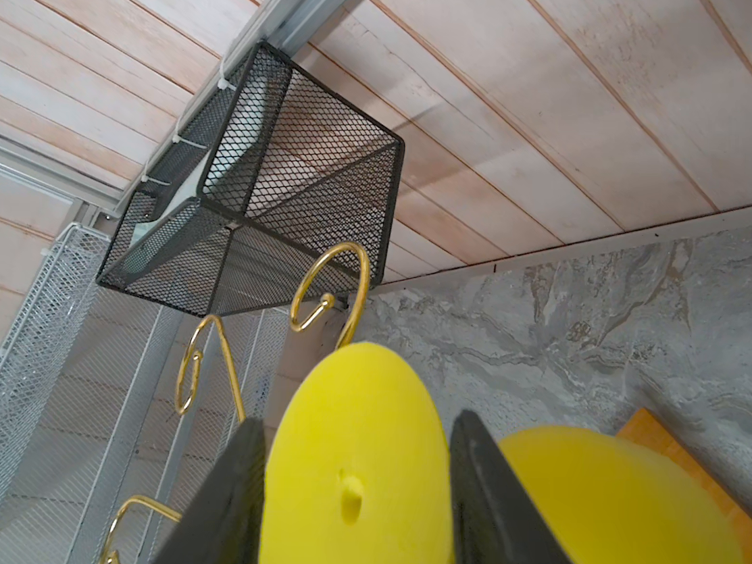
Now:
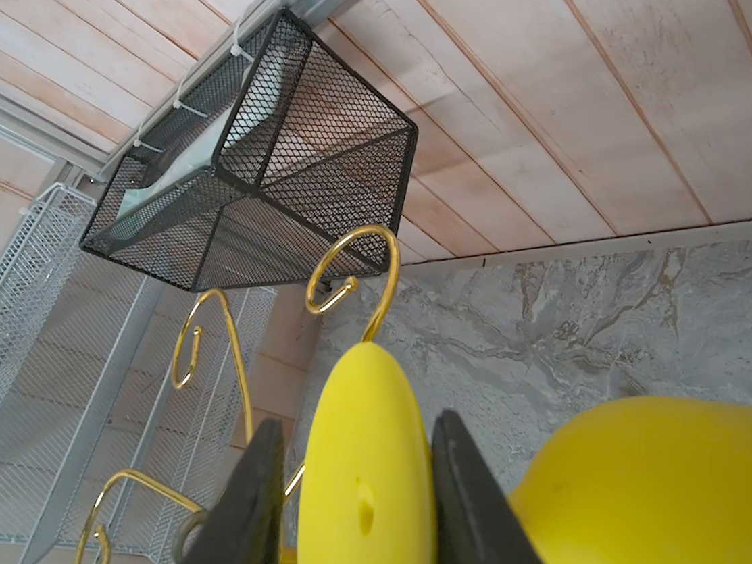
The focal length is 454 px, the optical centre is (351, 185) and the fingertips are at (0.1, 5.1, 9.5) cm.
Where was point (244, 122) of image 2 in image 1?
[227, 153]
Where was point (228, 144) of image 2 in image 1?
[212, 175]
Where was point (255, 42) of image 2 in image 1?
[238, 75]
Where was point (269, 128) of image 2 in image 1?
[254, 156]
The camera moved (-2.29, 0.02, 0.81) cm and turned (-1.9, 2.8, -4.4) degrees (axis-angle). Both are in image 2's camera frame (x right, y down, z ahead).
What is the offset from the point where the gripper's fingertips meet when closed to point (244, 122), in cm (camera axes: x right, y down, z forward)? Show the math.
Same point in image 1: (227, 153)
Lens distortion: small
Without the rotation = (227, 153) rotated by (1.9, -2.8, 4.4) degrees = (206, 127)
Disparity in x = 206 - 244 = -38 px
Pixels from centre = 206 - 351 = -145 px
Depth = (focal length * move right - pixels from centre * move ahead) / disparity = (454 * (-2.29) - (-145) * 0.81) / (-38) = (-1039.66 - (-117.45)) / (-38) = -922.21 / (-38) = 24.3 cm
Right of the camera ≈ -5.7 cm
Down from the camera ≈ -3.1 cm
Offset = (right, down, depth) - fingertips = (-5.7, -3.1, 24.3) - (0.1, 5.1, 9.5) = (-5.8, -8.2, 14.8) cm
Would the fingertips close on that exact spot? no
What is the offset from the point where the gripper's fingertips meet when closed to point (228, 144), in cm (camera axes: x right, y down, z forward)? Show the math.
Same point in image 1: (212, 175)
Lens distortion: small
Without the rotation = (212, 175) rotated by (1.9, -2.8, 4.4) degrees = (189, 148)
Disparity in x = 189 - 228 = -39 px
Pixels from centre = 189 - 351 = -162 px
Depth = (focal length * move right - pixels from centre * move ahead) / disparity = (454 * (-2.29) - (-162) * 0.81) / (-39) = (-1039.66 - (-131.22)) / (-39) = -908.44 / (-39) = 23.3 cm
Right of the camera ≈ -6.3 cm
Down from the camera ≈ -1.9 cm
Offset = (right, down, depth) - fingertips = (-6.3, -1.9, 23.3) - (0.1, 5.1, 9.5) = (-6.4, -7.0, 13.8) cm
Would the fingertips close on that exact spot? no
